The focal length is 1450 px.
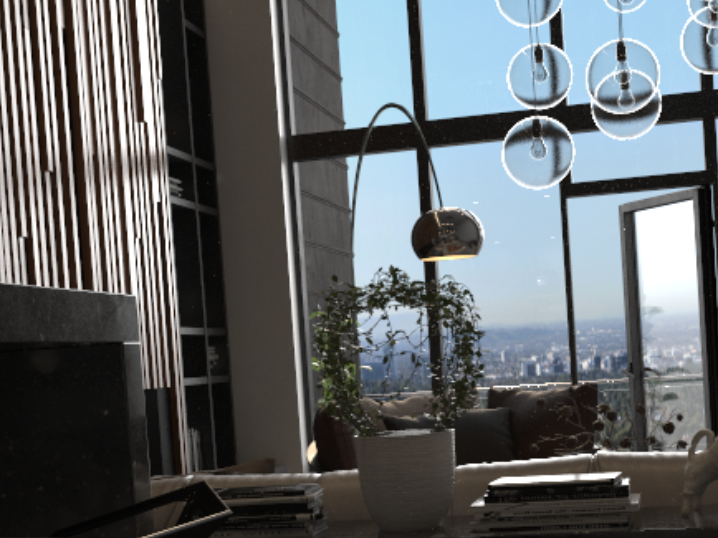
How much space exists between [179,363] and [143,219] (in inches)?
32.7

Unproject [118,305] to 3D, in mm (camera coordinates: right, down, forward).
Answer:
(-246, 38, 1479)

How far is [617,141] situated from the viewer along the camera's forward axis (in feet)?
29.4

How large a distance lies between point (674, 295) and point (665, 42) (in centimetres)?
153

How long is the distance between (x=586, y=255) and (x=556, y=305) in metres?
17.5

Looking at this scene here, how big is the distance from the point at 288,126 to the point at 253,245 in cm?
79

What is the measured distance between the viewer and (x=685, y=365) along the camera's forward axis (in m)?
9.02

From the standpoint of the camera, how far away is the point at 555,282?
8989mm

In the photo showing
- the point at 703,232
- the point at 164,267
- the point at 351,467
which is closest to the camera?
the point at 351,467

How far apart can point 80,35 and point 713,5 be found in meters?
3.05

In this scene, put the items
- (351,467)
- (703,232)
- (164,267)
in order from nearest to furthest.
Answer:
(351,467), (164,267), (703,232)

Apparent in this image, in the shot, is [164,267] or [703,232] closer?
[164,267]

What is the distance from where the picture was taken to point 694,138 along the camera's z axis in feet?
29.1

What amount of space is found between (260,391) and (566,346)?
1918 mm

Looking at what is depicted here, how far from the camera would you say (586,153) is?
8994 mm

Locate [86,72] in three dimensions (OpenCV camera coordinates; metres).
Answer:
(-1.24, -0.89, 6.71)

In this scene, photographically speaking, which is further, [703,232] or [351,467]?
[703,232]

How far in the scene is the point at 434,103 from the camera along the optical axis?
9.20m

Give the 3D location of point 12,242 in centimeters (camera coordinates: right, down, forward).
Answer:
(-137, -10, 573)

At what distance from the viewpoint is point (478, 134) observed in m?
9.02

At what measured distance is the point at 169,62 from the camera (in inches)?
345

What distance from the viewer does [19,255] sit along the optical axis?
5.81 metres

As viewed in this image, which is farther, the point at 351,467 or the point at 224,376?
the point at 224,376
